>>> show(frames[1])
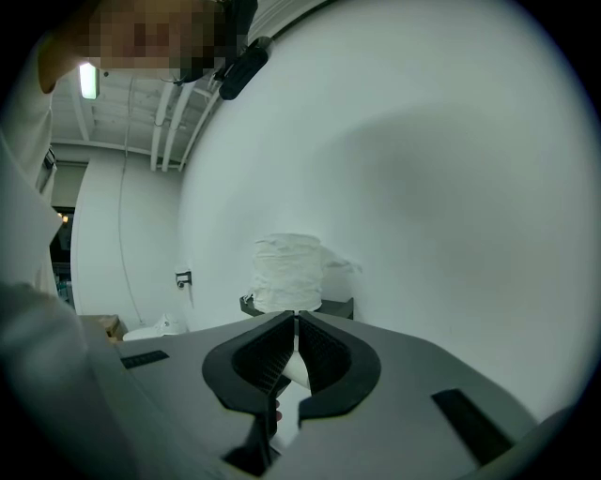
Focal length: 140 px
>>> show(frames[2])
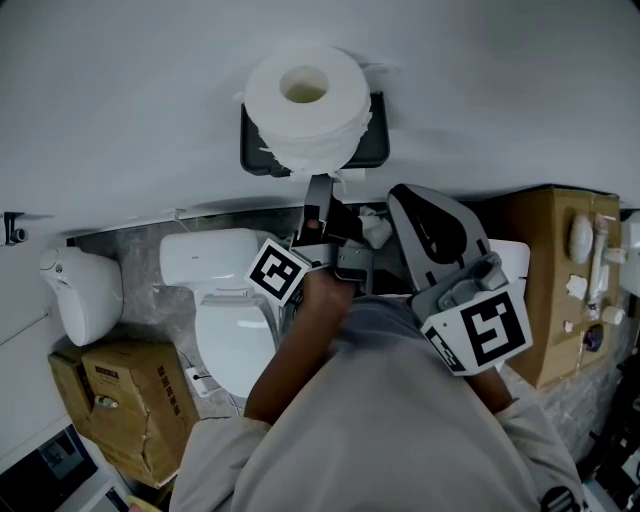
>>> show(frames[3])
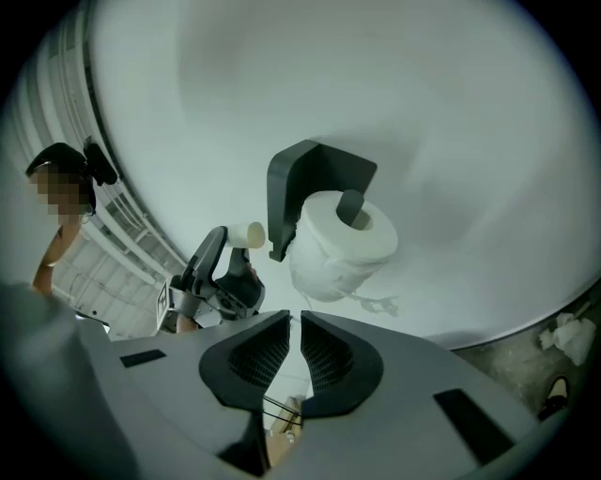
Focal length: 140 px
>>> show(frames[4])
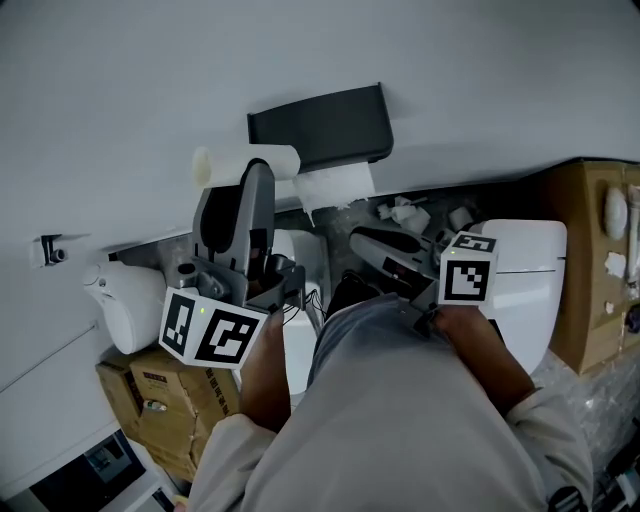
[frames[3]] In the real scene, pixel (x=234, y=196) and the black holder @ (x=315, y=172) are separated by 20 centimeters, point to point.
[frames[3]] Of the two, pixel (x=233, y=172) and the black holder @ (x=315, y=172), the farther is pixel (x=233, y=172).
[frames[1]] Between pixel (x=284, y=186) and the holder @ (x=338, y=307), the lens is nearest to the holder @ (x=338, y=307).
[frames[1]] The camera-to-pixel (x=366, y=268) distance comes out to 18 centimeters.
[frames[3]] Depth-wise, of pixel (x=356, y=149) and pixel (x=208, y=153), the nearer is pixel (x=356, y=149).
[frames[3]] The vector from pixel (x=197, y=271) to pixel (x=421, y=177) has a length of 31 centimeters.
